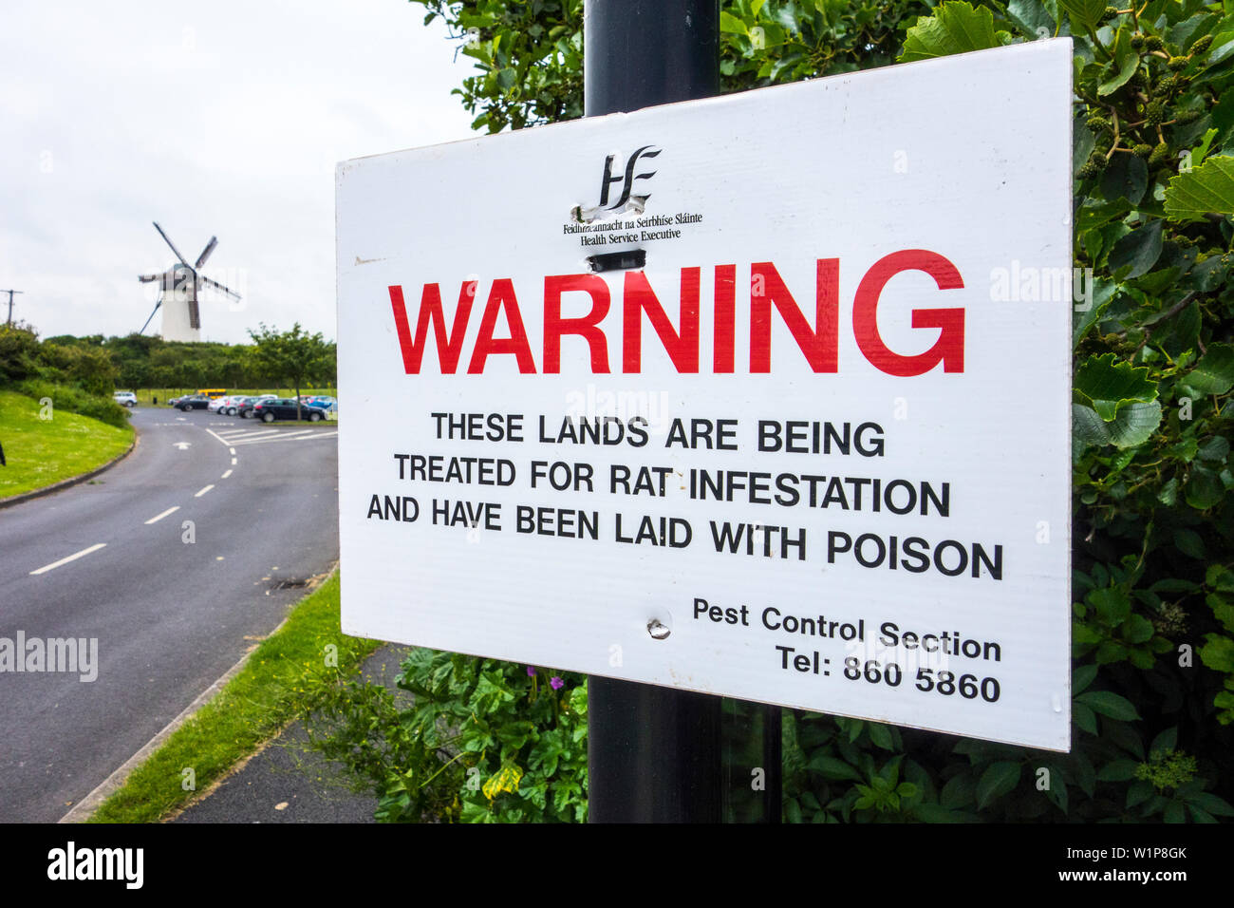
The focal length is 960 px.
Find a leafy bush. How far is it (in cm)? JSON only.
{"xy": [461, 740], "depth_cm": 144.4}
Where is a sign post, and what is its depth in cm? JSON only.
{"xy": [726, 403], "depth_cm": 84.8}
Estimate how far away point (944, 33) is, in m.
0.893
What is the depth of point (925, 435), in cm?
80.5
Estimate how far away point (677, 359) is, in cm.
85.5
